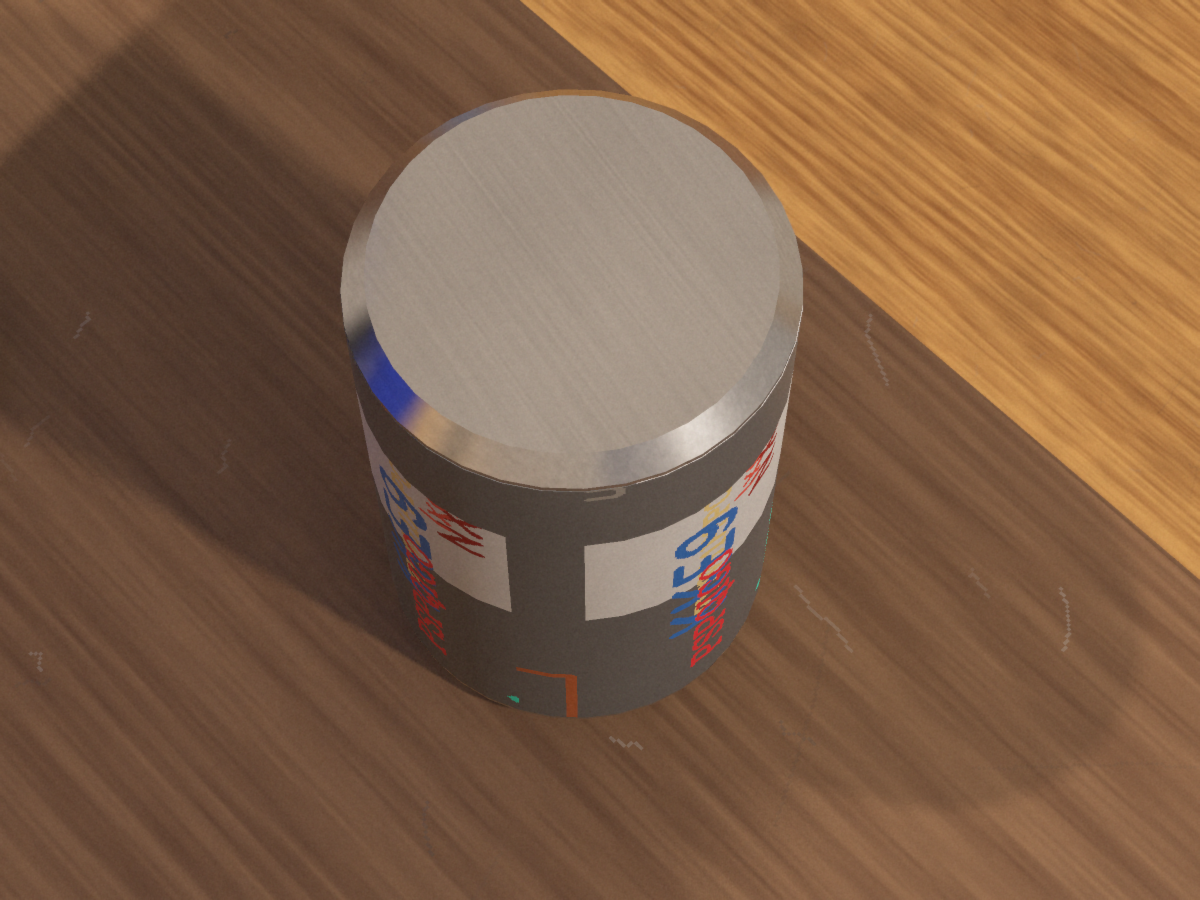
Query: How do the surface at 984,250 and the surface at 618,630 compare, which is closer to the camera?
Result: The surface at 618,630.
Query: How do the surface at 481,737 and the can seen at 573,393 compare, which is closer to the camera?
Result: The can seen at 573,393.
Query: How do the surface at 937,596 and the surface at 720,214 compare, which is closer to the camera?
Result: The surface at 720,214.
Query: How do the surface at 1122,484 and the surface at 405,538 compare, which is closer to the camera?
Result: The surface at 405,538.
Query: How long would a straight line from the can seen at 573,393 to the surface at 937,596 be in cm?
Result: About 13.2 centimeters.
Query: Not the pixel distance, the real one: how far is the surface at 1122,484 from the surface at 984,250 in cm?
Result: About 17.1 centimeters.
